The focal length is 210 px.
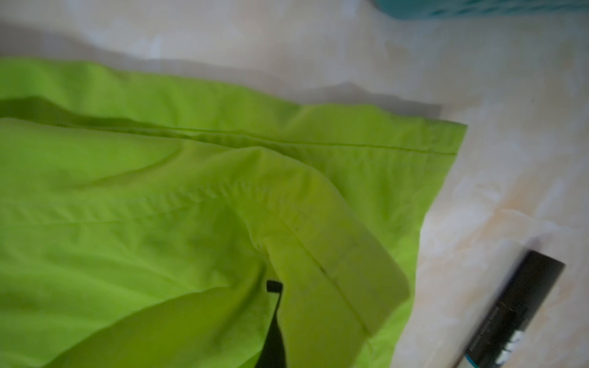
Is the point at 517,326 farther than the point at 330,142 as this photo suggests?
Yes

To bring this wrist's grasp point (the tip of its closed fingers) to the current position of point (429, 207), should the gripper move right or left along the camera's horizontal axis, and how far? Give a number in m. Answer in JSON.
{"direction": "right", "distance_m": 0.073}

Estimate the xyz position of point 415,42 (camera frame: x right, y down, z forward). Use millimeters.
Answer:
(56, -60, 93)

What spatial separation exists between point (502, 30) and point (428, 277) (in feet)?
0.414

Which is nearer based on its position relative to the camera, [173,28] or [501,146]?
[173,28]

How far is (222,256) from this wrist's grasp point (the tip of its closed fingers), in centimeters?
3.8

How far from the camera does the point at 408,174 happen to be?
0.330ft

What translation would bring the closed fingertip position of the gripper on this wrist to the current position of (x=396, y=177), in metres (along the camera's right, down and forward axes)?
(0.052, -0.054, 0.006)

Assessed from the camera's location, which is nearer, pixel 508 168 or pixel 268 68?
pixel 268 68

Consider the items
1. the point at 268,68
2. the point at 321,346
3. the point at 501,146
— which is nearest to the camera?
the point at 321,346

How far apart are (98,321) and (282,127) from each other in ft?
0.411

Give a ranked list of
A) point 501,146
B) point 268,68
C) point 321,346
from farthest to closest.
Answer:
point 501,146
point 268,68
point 321,346

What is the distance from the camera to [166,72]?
8.2cm

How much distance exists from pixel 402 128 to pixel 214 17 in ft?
0.297

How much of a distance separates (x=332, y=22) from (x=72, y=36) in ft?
0.322

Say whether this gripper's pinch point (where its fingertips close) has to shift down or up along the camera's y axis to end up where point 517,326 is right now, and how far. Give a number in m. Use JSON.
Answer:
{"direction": "down", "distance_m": 0.032}

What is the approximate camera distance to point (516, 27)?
3.88 inches

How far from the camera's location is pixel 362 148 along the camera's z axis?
3.76 inches

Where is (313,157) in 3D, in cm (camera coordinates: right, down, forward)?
(0.9, -1.2, 9.4)

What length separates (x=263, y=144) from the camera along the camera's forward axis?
0.295ft

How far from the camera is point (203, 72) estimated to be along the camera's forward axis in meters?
0.084

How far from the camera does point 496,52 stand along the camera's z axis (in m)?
0.100

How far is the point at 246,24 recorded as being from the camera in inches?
3.23

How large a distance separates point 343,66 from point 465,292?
0.151 meters

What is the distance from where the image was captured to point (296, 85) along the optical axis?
0.090m

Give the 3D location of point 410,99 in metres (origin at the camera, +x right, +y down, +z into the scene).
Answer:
(0.057, -0.038, 0.099)
